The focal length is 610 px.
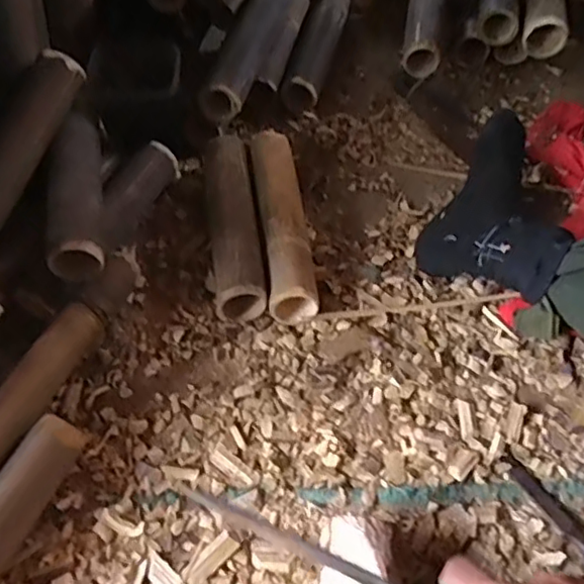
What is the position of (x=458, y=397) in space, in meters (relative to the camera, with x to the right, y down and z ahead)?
(0.175, 0.111, 0.645)

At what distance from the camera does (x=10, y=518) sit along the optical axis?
20.44 inches

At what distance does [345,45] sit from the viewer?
982 mm

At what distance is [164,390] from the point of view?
64.4 cm

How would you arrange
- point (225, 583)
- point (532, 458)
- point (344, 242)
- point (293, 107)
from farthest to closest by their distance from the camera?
point (293, 107) → point (344, 242) → point (532, 458) → point (225, 583)

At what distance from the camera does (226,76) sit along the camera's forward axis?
2.580 feet

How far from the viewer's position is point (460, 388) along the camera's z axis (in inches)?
25.56

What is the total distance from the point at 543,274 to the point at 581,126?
1.074 ft

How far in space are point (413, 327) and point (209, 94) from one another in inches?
15.25

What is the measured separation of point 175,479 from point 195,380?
108mm

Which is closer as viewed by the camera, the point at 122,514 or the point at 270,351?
the point at 122,514

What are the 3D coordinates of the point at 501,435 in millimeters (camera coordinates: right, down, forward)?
(212, 146, 619)

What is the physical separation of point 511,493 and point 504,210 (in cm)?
34.0

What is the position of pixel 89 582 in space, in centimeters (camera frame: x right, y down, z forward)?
(-17.7, 25.4, 53.5)

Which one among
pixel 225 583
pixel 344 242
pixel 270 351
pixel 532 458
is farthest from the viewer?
pixel 344 242

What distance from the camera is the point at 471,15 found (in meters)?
0.93

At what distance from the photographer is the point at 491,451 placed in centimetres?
61.0

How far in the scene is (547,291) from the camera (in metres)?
0.61

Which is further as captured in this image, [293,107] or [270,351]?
[293,107]

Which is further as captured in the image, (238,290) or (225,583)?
(238,290)

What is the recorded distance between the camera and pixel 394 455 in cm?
60.7

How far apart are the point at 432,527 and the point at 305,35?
74.6cm

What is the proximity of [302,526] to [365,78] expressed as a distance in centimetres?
67.8
